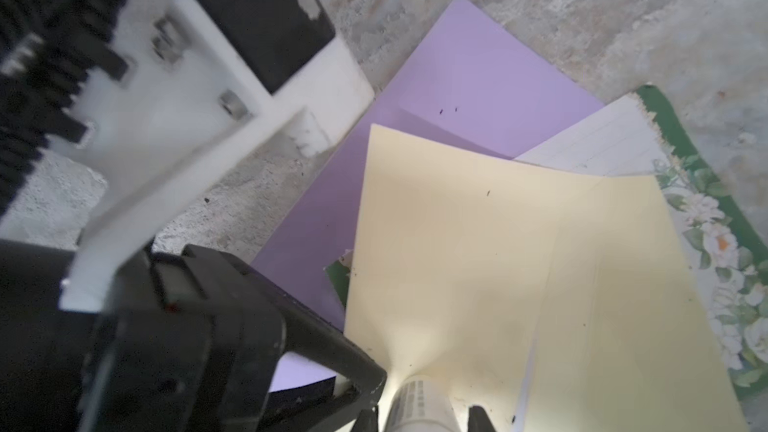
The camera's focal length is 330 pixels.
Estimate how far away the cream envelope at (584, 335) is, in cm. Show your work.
Actual size ~ 16.1 cm
Edges: (348, 302), (721, 355)
Size in pixels = sqrt((721 - 348)**2 + (355 - 302)**2) = 377 px
Distance = focal length * actual size / size in pixels = 330 * 16.1 / 377 = 14.1 cm
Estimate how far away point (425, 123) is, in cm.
16.2
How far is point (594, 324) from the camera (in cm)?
14.2
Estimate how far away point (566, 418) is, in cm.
13.9
